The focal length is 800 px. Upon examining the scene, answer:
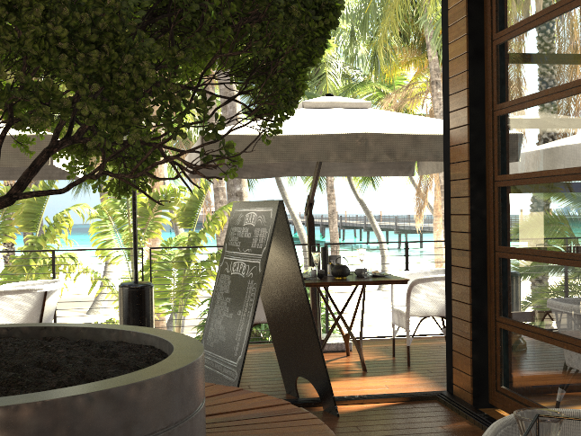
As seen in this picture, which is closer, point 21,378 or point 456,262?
point 21,378

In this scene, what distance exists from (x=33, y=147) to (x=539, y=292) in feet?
11.0

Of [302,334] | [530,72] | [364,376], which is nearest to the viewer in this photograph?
[530,72]

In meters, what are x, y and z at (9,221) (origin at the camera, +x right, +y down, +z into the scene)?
(-4.53, 0.06, 12.76)

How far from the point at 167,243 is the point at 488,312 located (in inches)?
386

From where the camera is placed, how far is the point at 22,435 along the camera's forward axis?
6.54 feet

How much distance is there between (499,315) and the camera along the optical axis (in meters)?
5.12

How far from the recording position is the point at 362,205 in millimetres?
37810

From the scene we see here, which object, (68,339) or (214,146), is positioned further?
(214,146)

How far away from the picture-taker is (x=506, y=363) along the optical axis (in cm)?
504

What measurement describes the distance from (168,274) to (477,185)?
9.00 meters

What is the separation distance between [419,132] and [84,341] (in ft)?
11.0

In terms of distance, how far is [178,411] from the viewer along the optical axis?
2408 mm

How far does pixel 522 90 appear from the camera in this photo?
4783mm

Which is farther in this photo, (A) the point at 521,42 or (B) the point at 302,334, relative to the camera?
(B) the point at 302,334

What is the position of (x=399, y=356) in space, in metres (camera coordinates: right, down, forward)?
(0.98, 1.24, 7.16)

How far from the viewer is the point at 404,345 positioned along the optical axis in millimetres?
7723

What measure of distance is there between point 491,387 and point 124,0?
4.22 metres

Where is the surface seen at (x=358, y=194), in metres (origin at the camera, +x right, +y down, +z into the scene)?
(3.26, -1.12, 38.47)

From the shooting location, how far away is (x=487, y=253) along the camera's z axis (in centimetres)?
524

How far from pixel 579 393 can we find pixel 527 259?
0.86m

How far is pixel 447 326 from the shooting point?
5631 millimetres

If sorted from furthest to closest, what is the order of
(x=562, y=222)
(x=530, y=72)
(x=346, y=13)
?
1. (x=346, y=13)
2. (x=530, y=72)
3. (x=562, y=222)
